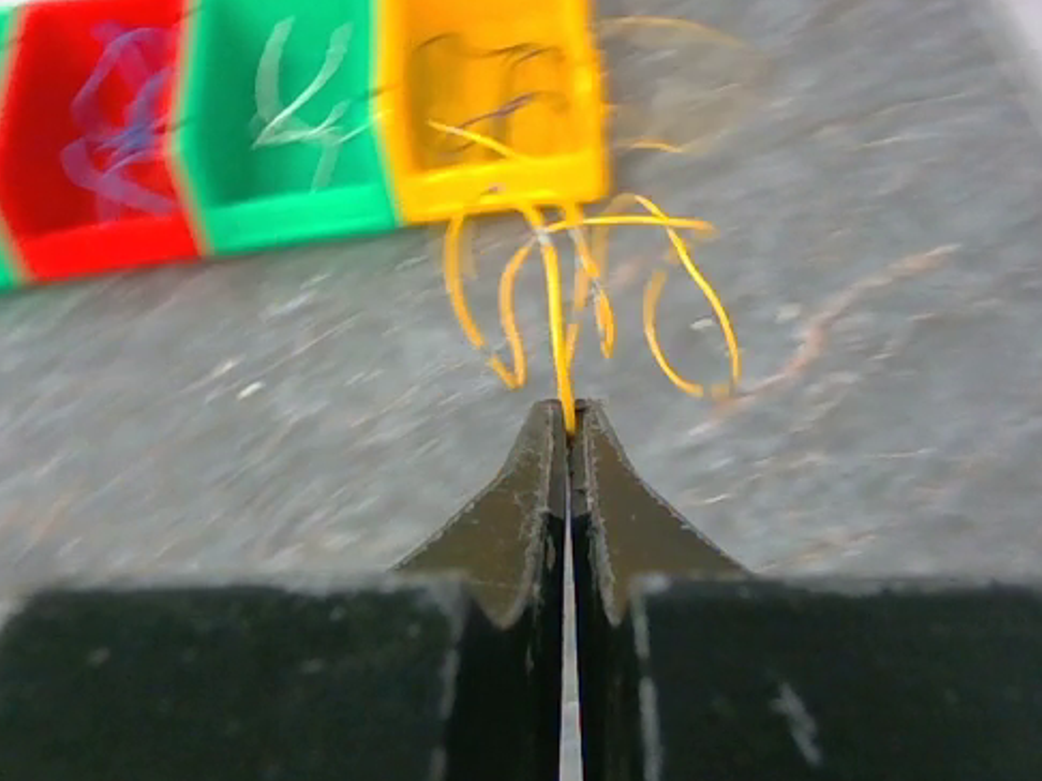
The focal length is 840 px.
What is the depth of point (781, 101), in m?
0.529
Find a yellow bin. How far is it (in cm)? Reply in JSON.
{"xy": [485, 35], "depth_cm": 56.7}
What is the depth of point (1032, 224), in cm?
47.5
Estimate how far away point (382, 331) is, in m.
0.495
